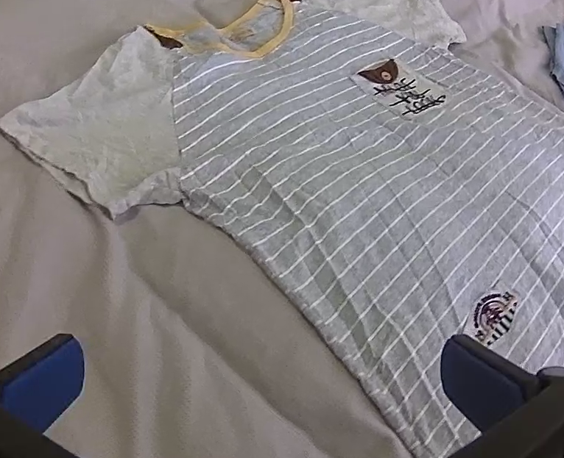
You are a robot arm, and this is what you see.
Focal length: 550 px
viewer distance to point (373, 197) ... 0.529 m
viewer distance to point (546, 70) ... 0.775 m
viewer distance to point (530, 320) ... 0.470 m
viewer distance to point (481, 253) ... 0.506 m
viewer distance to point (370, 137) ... 0.602 m
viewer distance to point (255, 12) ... 0.738 m
